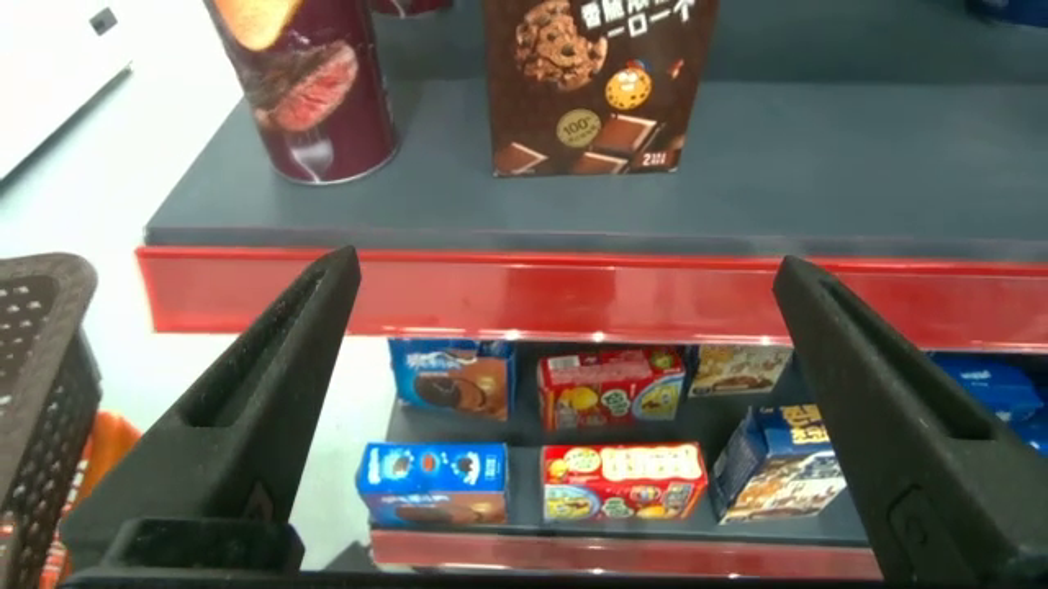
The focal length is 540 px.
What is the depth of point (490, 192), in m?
0.244
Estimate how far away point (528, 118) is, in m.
0.229
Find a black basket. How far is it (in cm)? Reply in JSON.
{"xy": [40, 393], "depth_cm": 25.1}
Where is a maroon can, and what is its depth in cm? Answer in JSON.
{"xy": [311, 82], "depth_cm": 21.3}
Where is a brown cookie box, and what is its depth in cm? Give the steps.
Position in the image: (593, 82)
Edges: (488, 89), (696, 89)
Apparent span = 696 - 488 = 208 px
True span ≈ 8.6 cm
Distance = focal length * true span / apparent span = 540 * 8.6 / 208 = 22.3 cm
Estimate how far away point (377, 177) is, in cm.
25.1
